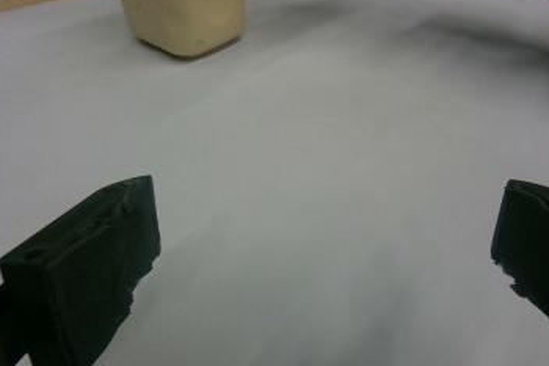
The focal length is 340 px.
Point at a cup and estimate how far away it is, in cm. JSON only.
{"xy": [182, 18], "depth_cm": 25.5}
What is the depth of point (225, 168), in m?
0.203
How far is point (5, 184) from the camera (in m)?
0.182
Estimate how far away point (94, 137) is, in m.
0.213
